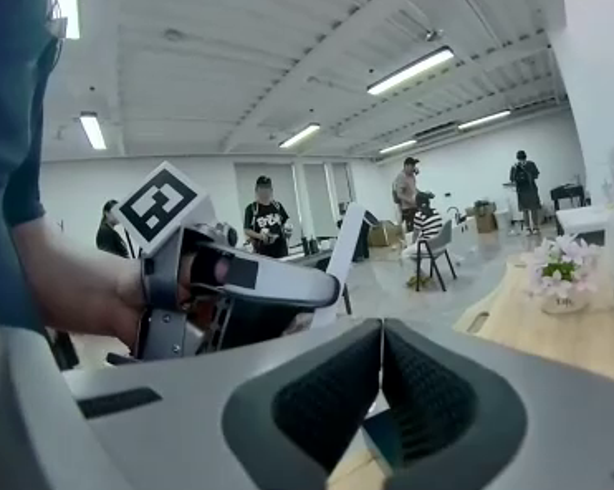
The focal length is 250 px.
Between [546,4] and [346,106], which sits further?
[346,106]

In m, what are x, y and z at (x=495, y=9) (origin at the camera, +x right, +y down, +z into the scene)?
(1.722, -2.320, 1.290)

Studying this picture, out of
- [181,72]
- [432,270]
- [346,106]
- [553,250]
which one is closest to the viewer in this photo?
[553,250]

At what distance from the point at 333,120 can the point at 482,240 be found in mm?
3540

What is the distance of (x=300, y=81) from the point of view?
258.9 centimetres

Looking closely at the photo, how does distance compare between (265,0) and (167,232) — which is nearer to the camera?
(167,232)

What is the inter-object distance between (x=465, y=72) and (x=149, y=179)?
150.87 inches

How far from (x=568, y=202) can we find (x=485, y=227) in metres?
1.510

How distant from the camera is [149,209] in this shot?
7.38 inches

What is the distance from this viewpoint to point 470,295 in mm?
2256

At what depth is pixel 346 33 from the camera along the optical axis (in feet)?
5.895

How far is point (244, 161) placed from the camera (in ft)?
16.569

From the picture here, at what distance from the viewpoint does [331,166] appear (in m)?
4.613

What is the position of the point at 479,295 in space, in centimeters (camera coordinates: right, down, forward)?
(172.6, 59.9, 219.7)

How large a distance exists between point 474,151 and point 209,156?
203.09 inches

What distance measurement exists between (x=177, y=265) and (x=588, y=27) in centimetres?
378.6

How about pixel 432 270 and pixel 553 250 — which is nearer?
pixel 553 250

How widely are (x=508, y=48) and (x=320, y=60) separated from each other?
2447 millimetres

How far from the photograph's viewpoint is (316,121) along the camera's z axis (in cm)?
414.7

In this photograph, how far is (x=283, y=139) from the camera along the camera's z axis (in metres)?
4.524

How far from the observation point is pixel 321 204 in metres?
4.822

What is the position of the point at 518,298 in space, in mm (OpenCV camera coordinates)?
(627, 199, 594)

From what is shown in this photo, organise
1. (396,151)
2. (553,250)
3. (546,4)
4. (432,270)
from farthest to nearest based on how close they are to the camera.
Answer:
(396,151)
(432,270)
(546,4)
(553,250)
